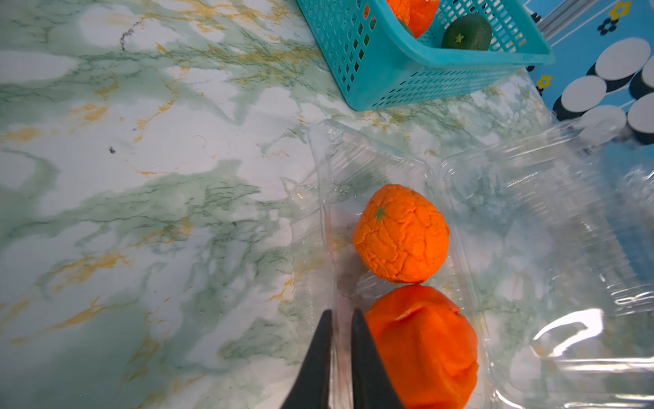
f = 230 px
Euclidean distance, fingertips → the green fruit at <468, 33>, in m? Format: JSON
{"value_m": 0.42}
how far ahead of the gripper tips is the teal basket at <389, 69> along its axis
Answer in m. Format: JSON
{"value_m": 0.15}
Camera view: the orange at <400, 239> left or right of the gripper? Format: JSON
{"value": "right"}
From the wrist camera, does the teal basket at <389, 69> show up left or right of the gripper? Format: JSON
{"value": "right"}
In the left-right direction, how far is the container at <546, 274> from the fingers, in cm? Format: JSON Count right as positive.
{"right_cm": 29}
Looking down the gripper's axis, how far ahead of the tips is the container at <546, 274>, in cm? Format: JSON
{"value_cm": 17}
